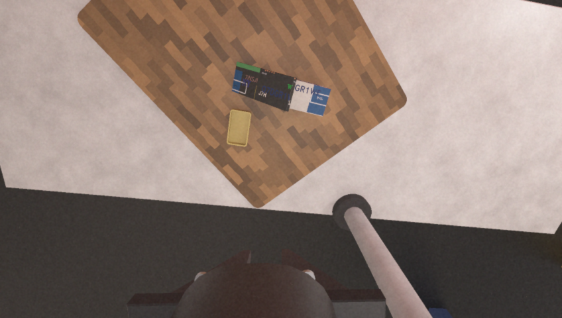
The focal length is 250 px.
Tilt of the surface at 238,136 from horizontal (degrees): 0
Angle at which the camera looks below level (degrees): 69
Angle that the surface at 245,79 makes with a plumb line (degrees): 48
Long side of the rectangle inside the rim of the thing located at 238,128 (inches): 3
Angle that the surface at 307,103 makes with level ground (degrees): 0
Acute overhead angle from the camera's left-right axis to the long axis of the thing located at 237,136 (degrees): 79
